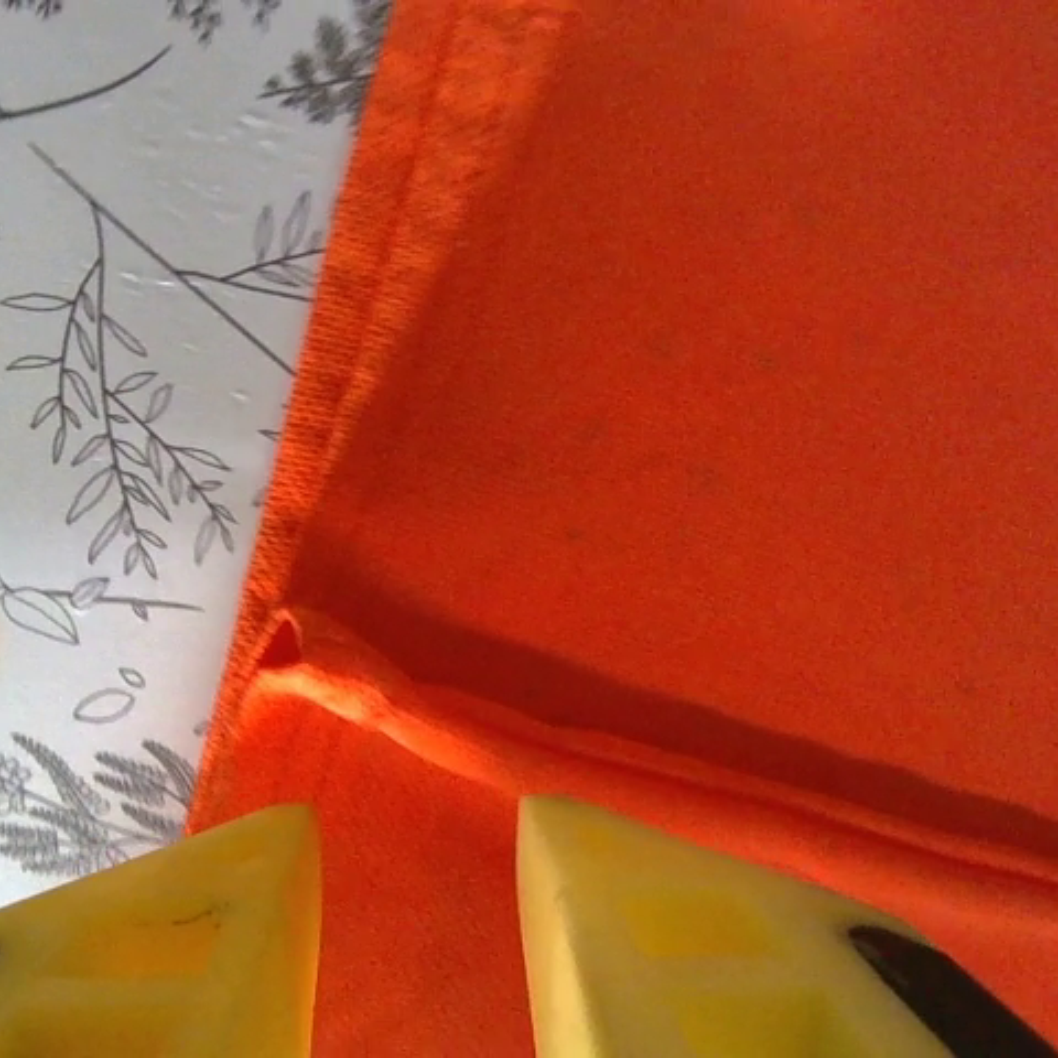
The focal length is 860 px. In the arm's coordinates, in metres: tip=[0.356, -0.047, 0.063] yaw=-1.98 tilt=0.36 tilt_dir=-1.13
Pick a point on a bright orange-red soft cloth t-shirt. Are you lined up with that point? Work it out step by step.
Bright orange-red soft cloth t-shirt: pixel (684, 512)
Spot straight below the gripper: (357, 710)
Offset right in the picture ≈ 0.057 m
Offset up in the picture ≈ 0.027 m
Picture right, in the arm's axes = (cos(yaw), sin(yaw)) = (cos(-1.98), sin(-1.98)) = (-0.398, -0.917)
Picture up, in the arm's axes = (-sin(yaw), cos(yaw)) = (0.917, -0.398)
Move = offset right · picture right + offset up · picture up = 0.057 · (-0.398, -0.917) + 0.027 · (0.917, -0.398) = (0.002, -0.063) m
Goal = tip + move = (0.356, -0.047) + (0.002, -0.063) = (0.358, -0.110) m
Distance to move = √(0.002² + (-0.063)²) = 0.063 m
Lined up (within 0.02 m)? 0.063 ≥ 0.02, so no
